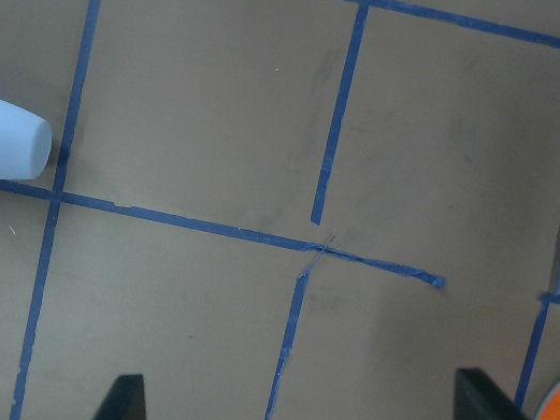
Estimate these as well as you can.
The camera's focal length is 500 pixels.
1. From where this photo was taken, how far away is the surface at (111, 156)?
462 mm
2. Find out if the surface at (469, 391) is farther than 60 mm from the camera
Yes
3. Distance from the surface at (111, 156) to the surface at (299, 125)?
179 mm
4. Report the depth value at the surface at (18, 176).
412 mm
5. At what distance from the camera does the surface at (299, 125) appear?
470 mm
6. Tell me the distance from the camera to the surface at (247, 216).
474 mm
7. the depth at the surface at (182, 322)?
478 mm
